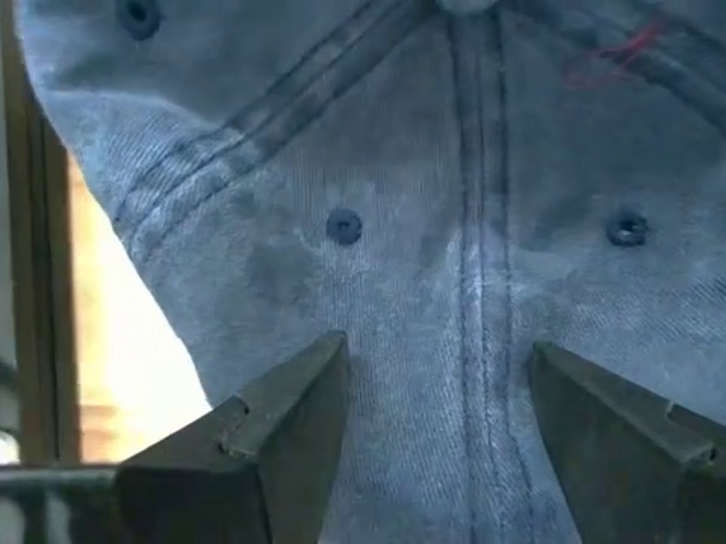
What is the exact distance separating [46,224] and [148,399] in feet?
0.225

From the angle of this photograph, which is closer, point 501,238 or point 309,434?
point 309,434

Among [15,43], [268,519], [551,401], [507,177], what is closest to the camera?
[268,519]

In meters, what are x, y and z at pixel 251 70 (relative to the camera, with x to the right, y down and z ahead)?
(-0.026, -0.048, 0.118)

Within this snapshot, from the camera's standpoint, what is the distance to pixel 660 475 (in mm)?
60

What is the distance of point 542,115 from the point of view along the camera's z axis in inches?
4.52

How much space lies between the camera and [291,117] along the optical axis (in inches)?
4.69

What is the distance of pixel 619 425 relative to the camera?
6.9 centimetres

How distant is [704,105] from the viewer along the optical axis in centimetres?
10.8

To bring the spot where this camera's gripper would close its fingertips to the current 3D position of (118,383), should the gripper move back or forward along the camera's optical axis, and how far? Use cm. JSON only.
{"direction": "forward", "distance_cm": 6.4}

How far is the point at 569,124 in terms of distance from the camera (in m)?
0.115

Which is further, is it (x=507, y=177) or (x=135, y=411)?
(x=135, y=411)

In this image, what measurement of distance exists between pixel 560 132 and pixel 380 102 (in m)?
0.044

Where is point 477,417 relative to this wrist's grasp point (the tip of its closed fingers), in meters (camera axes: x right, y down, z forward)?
(0.010, 0.013, 0.002)

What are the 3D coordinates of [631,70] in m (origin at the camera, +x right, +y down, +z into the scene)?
(0.063, -0.047, 0.111)

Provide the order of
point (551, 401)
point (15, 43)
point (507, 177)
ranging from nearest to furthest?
1. point (551, 401)
2. point (507, 177)
3. point (15, 43)

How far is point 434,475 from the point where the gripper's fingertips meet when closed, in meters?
0.027

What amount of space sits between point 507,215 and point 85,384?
15.2cm

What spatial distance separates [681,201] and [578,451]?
2.66 inches

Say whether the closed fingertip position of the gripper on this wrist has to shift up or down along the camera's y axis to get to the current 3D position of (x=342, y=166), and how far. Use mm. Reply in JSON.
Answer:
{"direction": "up", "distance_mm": 46}

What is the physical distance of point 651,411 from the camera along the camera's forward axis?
69mm

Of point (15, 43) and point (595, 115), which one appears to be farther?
point (15, 43)

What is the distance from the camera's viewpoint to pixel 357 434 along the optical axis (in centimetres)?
11.6

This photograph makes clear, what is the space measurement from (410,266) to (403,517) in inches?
2.34

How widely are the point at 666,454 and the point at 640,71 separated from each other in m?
0.091

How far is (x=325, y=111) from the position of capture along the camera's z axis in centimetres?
11.9

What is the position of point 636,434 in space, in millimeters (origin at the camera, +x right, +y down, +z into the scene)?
(38, 22, 65)
